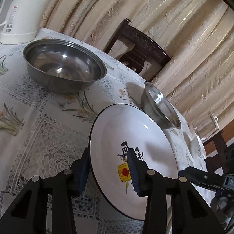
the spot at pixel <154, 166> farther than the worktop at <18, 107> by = 8.1 centimeters.
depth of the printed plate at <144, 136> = 20.2 centimeters.
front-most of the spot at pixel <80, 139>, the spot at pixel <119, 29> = The spot at pixel <80, 139>.
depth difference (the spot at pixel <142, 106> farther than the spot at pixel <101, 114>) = 15.1 centimeters.
